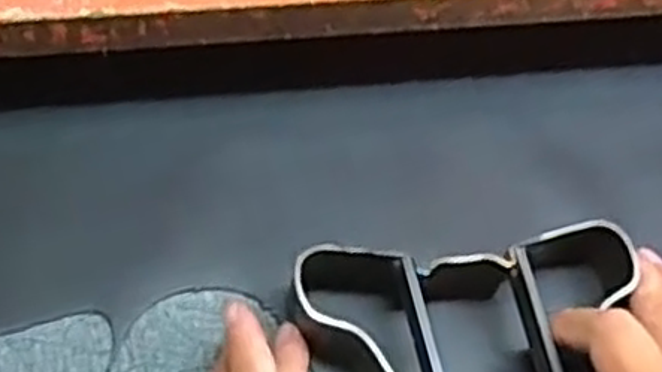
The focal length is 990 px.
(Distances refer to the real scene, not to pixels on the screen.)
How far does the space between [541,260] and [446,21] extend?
0.116 m

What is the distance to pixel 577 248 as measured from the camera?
45.0cm

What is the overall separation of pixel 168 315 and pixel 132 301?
17 millimetres

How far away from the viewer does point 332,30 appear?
448mm

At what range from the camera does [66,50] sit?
1.386ft

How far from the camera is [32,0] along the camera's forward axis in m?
0.409

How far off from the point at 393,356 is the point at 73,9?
0.654 ft

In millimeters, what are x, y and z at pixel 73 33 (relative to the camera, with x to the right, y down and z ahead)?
(-110, -65, 420)

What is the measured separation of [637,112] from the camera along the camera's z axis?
50.6 centimetres

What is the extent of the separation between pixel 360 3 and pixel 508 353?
166mm

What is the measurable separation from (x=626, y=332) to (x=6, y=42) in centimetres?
27.6

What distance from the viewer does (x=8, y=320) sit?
1.333ft

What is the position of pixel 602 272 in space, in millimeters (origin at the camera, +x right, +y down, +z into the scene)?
(120, 38, 449)

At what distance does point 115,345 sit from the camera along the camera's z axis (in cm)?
40.8

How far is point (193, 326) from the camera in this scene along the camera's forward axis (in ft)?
1.366

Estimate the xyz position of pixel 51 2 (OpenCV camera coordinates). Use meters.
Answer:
(-0.117, -0.077, 0.411)

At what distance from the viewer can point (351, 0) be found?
1.441 ft
